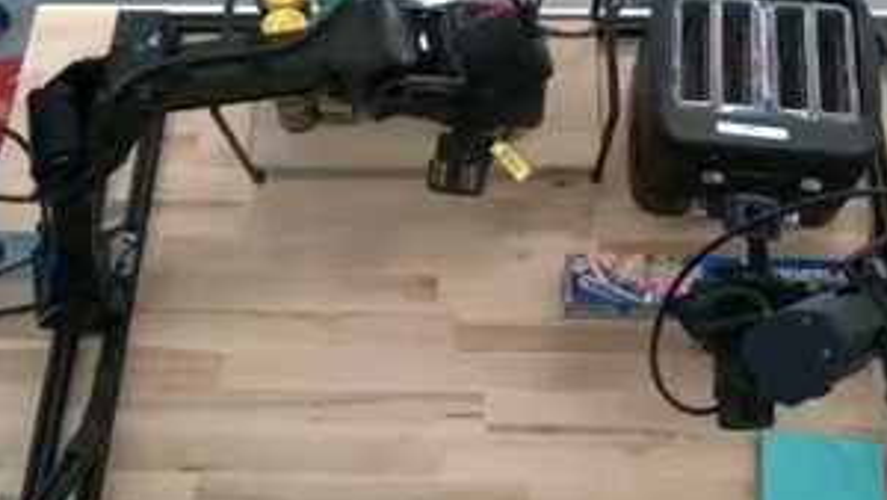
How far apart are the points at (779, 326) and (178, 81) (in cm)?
44.8
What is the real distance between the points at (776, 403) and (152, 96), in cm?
52.3
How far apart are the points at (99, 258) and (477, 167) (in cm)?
38.2
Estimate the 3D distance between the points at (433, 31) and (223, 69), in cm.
16.7
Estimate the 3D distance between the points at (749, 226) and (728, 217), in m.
0.02
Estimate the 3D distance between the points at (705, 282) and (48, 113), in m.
0.50
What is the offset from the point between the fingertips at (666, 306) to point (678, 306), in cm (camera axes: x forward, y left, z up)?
-1.3, -0.8, 0.2
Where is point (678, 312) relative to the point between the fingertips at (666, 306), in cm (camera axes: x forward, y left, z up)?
-2.2, -0.6, -0.2
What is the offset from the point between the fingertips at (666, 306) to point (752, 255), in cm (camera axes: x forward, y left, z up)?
-6.5, -5.6, 4.9
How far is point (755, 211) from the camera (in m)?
0.73
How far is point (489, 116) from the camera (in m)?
0.84
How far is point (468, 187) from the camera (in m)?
0.87
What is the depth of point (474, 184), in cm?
87.0
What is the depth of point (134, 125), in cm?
69.4
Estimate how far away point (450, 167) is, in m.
0.88
